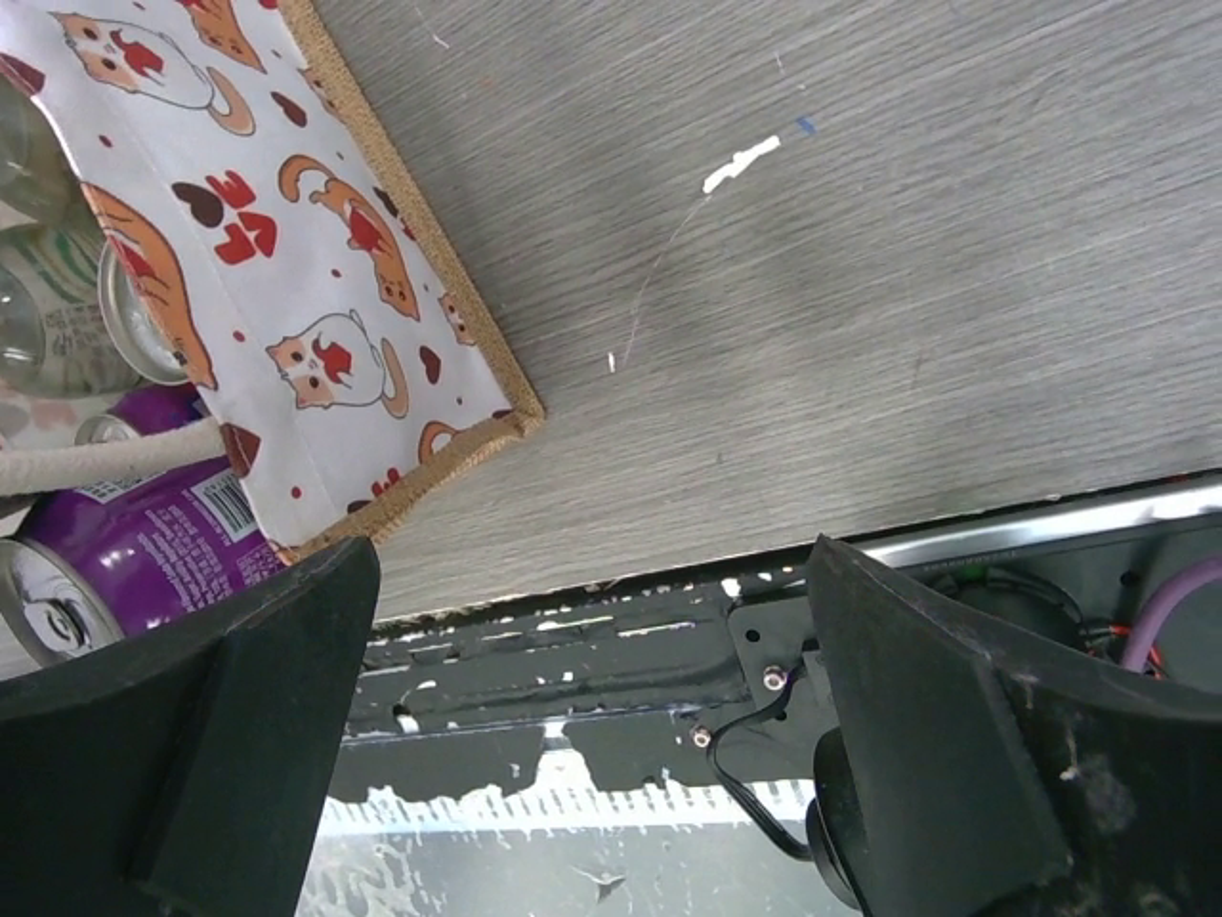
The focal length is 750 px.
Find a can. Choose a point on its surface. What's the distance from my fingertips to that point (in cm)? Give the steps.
Where the fingertips would meet: at (589, 557), depth: about 14.9 cm
Can: at (134, 329), depth: about 24.4 cm
Ahead = object depth - fingertip depth = 24.4 - 14.9 = 9.5 cm
Right of the fingertips: about -15.1 cm
Down from the fingertips: about -6.3 cm
Total distance = sqrt(ahead^2 + right^2 + down^2) = sqrt(9.5^2 + (-15.1)^2 + (-6.3)^2) = 18.9 cm
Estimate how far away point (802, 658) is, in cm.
32.3
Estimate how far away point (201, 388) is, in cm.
19.4
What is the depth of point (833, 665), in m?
0.135
